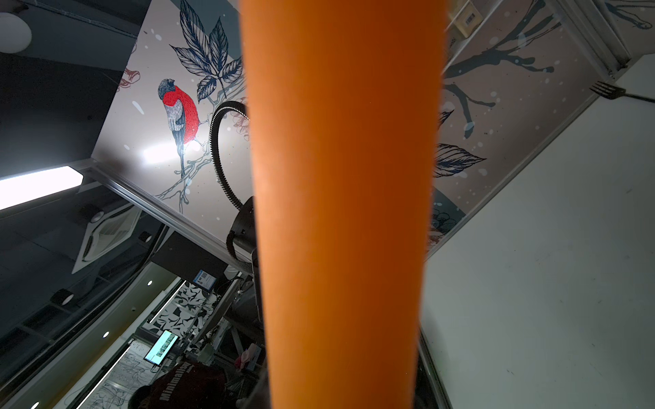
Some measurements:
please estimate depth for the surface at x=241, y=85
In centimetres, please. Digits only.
60.7
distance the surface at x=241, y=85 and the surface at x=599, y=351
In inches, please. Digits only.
32.0
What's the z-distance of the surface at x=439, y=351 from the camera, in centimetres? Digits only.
48.6
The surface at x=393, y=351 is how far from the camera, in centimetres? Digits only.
7.0
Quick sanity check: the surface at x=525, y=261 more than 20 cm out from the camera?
yes
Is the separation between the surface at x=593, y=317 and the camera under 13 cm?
no
